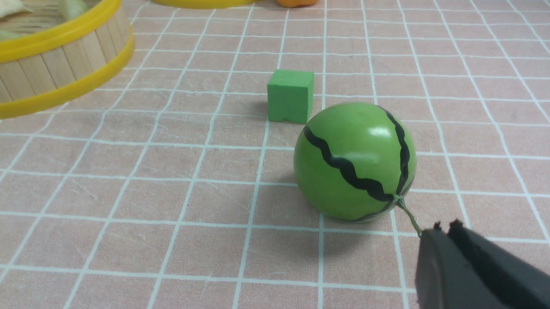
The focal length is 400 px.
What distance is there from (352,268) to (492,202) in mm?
116

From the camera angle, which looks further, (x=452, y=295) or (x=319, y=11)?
(x=319, y=11)

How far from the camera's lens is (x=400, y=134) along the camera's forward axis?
0.246 metres

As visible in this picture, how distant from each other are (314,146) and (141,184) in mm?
148

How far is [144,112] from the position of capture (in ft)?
1.252

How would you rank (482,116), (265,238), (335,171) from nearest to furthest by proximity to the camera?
(335,171) → (265,238) → (482,116)

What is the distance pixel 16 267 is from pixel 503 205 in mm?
334

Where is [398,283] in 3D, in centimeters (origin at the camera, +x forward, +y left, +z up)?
(24.3, -7.5, -7.9)

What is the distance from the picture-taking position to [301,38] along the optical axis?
47.2 cm

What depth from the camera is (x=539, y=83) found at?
15.10 inches

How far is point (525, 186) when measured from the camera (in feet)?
0.960

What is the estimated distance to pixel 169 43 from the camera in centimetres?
47.7

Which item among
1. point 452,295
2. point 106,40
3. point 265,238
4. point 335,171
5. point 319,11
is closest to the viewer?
point 452,295

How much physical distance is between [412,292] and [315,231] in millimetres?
71

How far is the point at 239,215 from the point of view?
11.32 inches

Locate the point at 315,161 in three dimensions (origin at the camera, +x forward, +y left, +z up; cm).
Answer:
(24.4, -2.5, -0.4)

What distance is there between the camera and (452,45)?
44.3 cm

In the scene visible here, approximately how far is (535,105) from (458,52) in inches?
4.09

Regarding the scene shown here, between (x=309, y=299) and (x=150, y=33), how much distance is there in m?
0.391

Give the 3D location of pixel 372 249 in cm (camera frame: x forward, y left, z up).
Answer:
(26.1, -6.3, -6.2)

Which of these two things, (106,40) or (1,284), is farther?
(106,40)

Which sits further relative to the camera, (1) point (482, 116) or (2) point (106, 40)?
(2) point (106, 40)

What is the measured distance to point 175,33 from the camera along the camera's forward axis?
495 mm
